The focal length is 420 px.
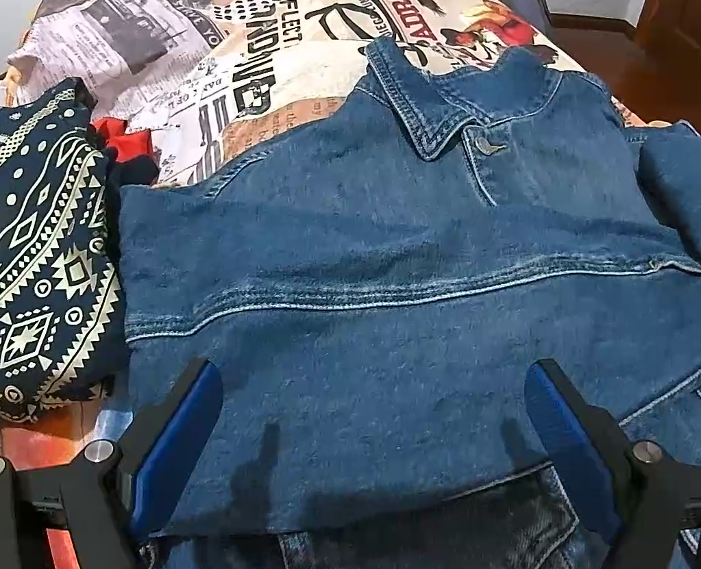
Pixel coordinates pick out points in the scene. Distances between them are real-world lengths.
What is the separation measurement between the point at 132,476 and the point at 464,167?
0.270m

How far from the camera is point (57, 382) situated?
186 millimetres

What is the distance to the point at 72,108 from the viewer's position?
0.775 feet

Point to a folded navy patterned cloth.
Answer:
[3, 261]

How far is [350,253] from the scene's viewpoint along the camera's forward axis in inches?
8.50

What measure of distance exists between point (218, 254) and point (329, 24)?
358 millimetres

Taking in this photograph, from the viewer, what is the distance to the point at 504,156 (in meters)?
0.279

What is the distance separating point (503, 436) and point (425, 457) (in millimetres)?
33

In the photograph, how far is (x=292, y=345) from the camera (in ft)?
0.624

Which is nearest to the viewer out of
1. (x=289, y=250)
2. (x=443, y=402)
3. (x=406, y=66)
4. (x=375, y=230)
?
(x=443, y=402)

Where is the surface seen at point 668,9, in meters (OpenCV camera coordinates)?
(1.478, -1.256, 1.217)

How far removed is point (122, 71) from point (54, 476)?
50.0 cm

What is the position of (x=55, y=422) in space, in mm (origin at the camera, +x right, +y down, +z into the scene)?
(-208, 101, 232)

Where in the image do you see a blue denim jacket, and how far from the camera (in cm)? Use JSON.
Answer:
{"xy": [407, 276], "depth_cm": 21.7}

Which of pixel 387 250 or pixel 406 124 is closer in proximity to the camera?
pixel 387 250

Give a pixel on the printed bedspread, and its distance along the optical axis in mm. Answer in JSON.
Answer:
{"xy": [249, 37], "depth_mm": 449}

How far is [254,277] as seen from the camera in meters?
0.199

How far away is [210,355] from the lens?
18.2cm

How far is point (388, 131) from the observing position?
11.02 inches

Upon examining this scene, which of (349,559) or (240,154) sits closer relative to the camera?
(349,559)
